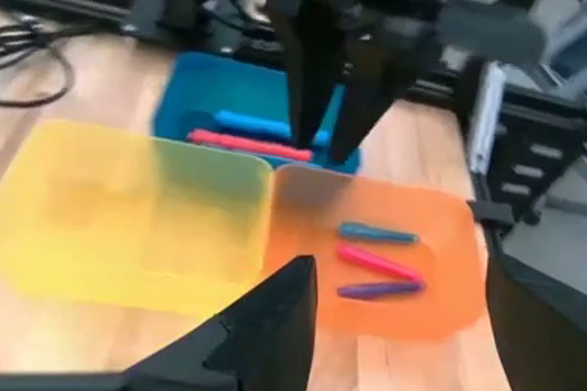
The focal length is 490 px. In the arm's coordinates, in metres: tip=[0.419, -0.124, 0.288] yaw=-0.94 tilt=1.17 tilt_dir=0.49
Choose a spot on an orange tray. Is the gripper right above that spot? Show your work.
Orange tray: pixel (321, 199)
Where the gripper would land: below the image
Gap right in the image: about 0.026 m
Gap up in the image: about 0.262 m
Image right, in the arm's axes = (cos(yaw), sin(yaw)) = (cos(-0.94), sin(-0.94)) = (0.590, -0.808)
Image up, in the arm's axes = (-sin(yaw), cos(yaw)) = (0.808, 0.590)
Move = gap right * image right + gap up * image up = 0.026 * (0.590, -0.808) + 0.262 * (0.808, 0.590) = (0.227, 0.134) m
New position = tip + move = (0.419, -0.124) + (0.227, 0.134) = (0.646, 0.010) m
Distance to move = sqrt(0.227^2 + 0.134^2) = 0.264 m
Lined up (within 0.02 m)? 0.264 >= 0.02, so no
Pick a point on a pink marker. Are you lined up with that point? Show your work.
Pink marker: pixel (351, 253)
Where the gripper would land: below the image
Gap right in the image: about 0.063 m
Gap up in the image: about 0.227 m
Image right, in the arm's axes = (cos(yaw), sin(yaw)) = (cos(-0.94), sin(-0.94)) = (0.590, -0.808)
Image up, in the arm's axes = (-sin(yaw), cos(yaw)) = (0.808, 0.590)
Move = gap right * image right + gap up * image up = 0.063 * (0.590, -0.808) + 0.227 * (0.808, 0.590) = (0.221, 0.083) m
New position = tip + move = (0.419, -0.124) + (0.221, 0.083) = (0.640, -0.041) m
Distance to move = sqrt(0.221^2 + 0.083^2) = 0.236 m
Lined up (within 0.02 m)? 0.236 >= 0.02, so no
